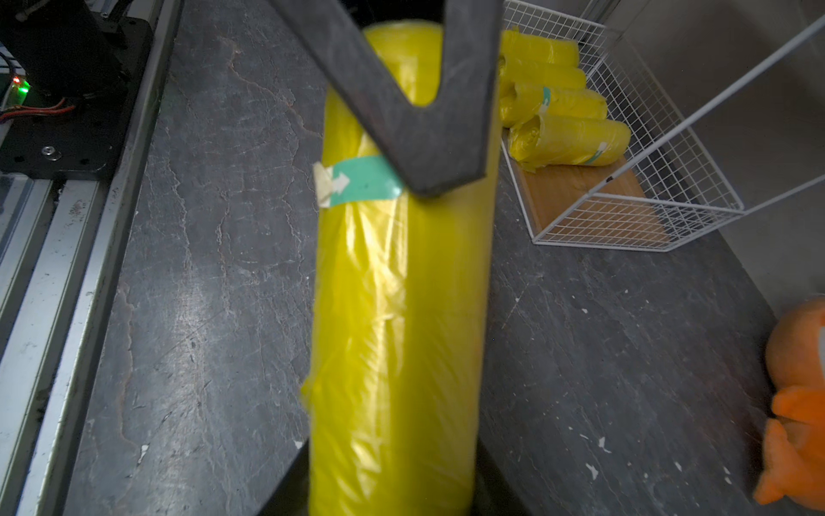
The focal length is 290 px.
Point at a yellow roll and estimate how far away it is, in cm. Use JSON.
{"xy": [551, 140], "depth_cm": 31.3}
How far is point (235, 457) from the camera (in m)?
0.18
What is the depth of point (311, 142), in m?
0.31
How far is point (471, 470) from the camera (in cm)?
6.0
